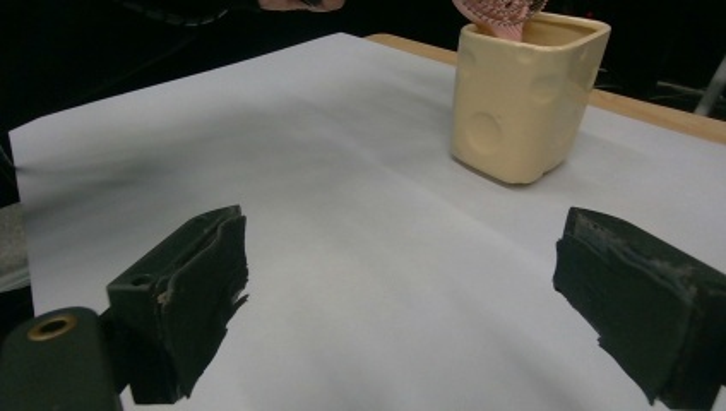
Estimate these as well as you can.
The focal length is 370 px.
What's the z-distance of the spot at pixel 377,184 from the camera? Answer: About 31.3 centimeters from the camera.
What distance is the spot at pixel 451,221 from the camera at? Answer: I'd estimate 27.1 centimeters.
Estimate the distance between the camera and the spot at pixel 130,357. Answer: Estimated at 6.4 centimeters.
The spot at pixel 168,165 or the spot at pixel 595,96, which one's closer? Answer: I'd say the spot at pixel 168,165.
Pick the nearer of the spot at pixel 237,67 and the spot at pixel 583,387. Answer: The spot at pixel 583,387 is nearer the lens.
